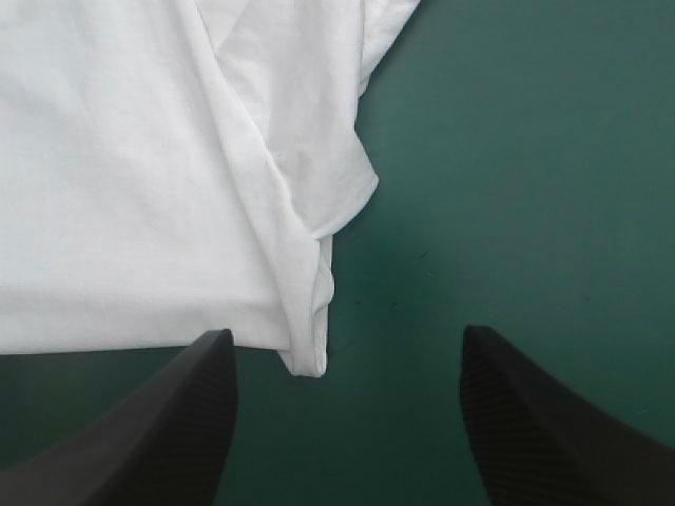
The real-world distance between the spot at pixel [625, 392] and the spot at pixel [392, 356] is approximately 125 millimetres.
From the lens, the spot at pixel [640, 228] is about 279 millimetres away.
Judging by eye, the spot at pixel [392, 356] is 289 millimetres from the camera.
The depth of the spot at pixel [625, 392] is 281 millimetres.
From where the picture was taken, the spot at pixel [526, 69] is about 280 millimetres away.
The camera sees the spot at pixel [374, 69] at a depth of 285 millimetres.
The estimated distance from the spot at pixel [640, 228] to the spot at pixel [485, 277] is 85 millimetres.
Along the camera's viewing axis, the spot at pixel [524, 221] is 283 millimetres out.
